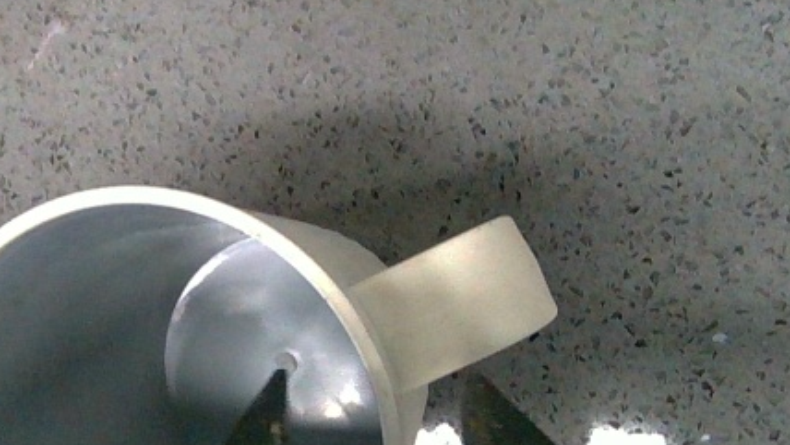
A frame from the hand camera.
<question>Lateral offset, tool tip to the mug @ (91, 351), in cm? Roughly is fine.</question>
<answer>left by 5</answer>
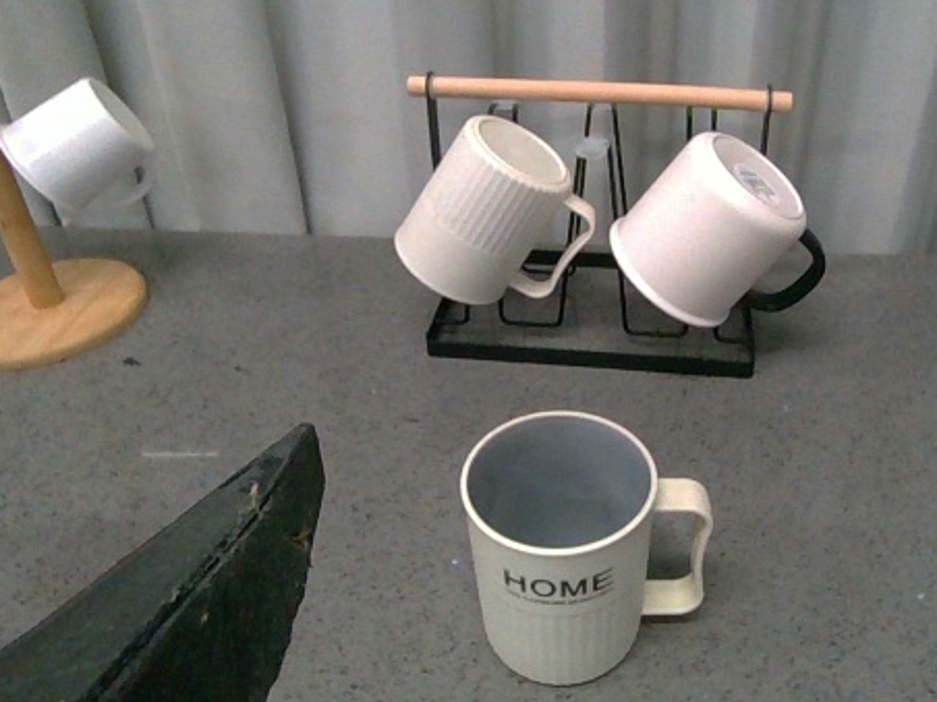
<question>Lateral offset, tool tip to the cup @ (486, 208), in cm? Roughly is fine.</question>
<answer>left by 6</answer>
